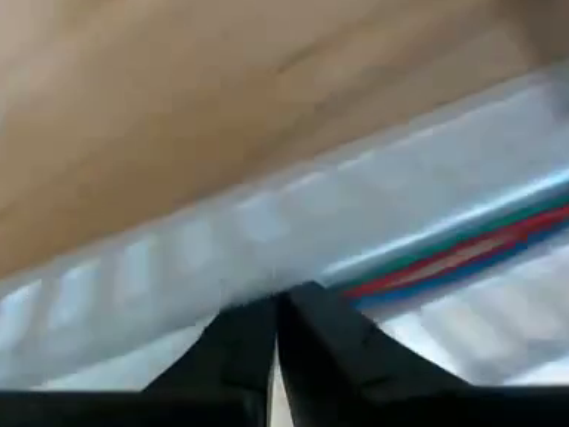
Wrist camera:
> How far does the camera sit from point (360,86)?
12.9 cm.
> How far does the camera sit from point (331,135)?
13.1 cm.
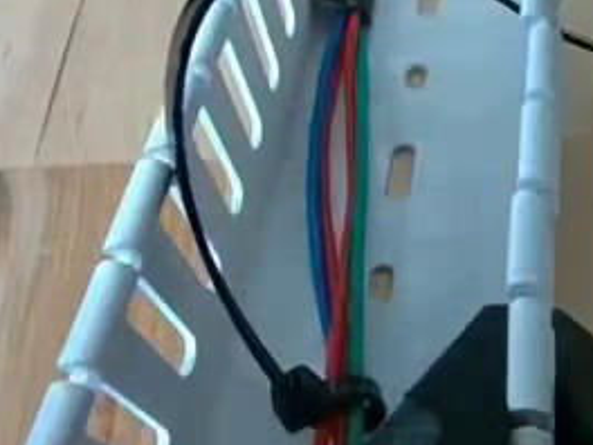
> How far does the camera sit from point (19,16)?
18.3 cm.
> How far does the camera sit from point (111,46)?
17.4 cm.
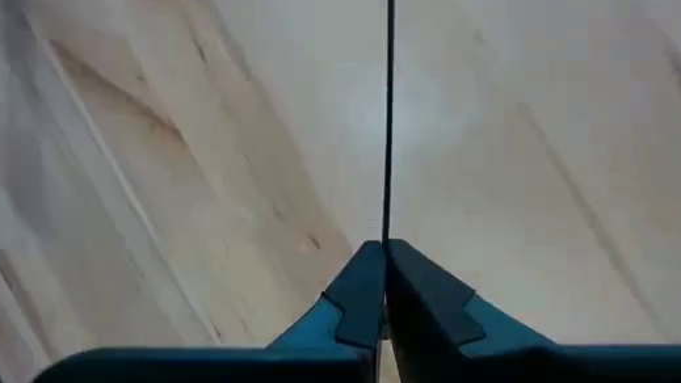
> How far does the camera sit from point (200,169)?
21.4 cm.
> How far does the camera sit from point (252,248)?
21.1 cm.
